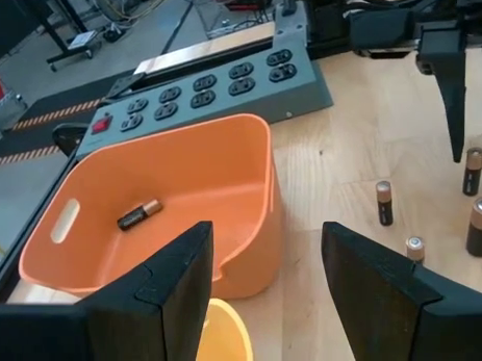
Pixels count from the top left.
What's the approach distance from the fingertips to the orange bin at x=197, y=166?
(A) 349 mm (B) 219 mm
(B)

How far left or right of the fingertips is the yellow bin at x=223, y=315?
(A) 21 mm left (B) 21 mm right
(A)

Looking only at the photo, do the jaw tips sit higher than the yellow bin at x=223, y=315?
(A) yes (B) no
(A)

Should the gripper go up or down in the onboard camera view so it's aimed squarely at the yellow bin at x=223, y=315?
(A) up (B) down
(B)

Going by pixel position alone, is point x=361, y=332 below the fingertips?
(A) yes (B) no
(A)

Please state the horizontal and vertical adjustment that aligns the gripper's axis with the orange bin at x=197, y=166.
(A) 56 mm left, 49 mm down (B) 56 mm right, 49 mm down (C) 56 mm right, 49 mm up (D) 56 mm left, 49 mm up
(A)

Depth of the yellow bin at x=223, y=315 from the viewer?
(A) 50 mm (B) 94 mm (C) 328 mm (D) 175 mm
(D)

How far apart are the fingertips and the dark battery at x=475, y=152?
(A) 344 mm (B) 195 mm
(B)

